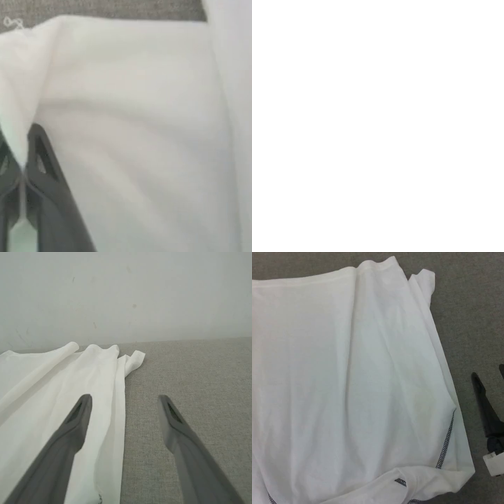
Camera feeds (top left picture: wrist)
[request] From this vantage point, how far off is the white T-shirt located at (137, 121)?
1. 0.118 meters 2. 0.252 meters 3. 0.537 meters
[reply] 1
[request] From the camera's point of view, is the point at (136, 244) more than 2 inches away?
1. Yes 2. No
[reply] 1
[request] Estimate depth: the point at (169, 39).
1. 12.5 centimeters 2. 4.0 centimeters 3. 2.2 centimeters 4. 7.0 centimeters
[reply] 1
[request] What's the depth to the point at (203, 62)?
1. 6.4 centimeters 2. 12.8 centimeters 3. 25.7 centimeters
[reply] 2
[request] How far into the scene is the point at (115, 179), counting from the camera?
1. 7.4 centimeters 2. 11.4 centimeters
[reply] 2
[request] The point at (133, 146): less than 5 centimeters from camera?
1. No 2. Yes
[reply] 1
